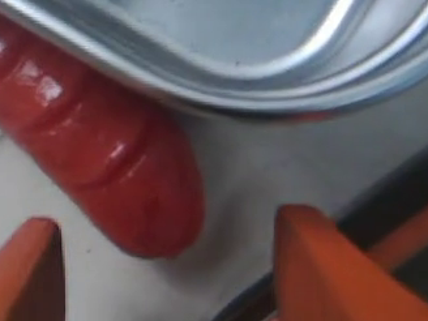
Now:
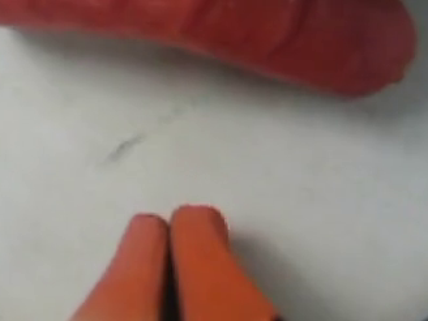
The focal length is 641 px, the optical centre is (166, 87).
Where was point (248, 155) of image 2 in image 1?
hidden
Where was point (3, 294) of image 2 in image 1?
out of view
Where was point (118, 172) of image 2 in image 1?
out of view
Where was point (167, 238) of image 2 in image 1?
on the gripper
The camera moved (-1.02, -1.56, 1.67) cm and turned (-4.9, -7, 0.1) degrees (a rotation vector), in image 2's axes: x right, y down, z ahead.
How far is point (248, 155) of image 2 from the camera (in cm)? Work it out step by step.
Match in image 1: hidden, so can't triangulate
Depth by eye ≈ 13.6 cm
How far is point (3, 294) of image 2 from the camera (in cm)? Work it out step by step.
Match in image 1: out of view, so can't triangulate
Depth by eye ≈ 14.5 cm
